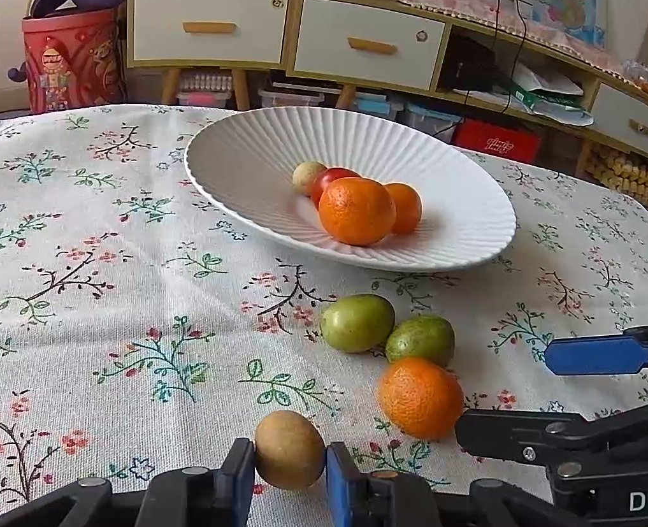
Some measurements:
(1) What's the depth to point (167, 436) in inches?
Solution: approx. 6.6 inches
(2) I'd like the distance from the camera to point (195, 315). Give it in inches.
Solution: approx. 8.5 inches
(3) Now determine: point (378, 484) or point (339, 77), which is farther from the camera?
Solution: point (339, 77)
